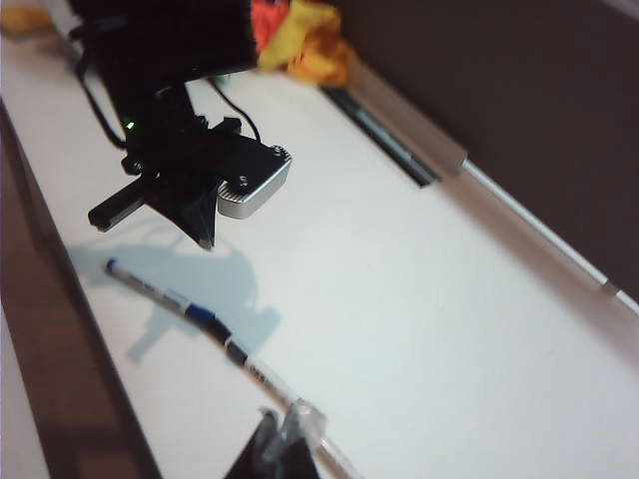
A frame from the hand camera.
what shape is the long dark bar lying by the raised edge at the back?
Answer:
it's long, straight and narrow, like a thin strip.
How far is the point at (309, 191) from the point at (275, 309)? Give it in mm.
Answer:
246
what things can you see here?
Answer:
a black robot arm or gripper, pens or markers, a dark bar, some orange and yellow stuff, a white surface
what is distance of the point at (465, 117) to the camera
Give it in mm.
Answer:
851
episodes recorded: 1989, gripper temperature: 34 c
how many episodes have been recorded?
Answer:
1989 episodes have been recorded.
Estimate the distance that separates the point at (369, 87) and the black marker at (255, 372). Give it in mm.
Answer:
703
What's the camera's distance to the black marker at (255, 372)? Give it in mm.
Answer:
501
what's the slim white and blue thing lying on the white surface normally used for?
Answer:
it looks like a pen or marker, so it's for writing or drawing.
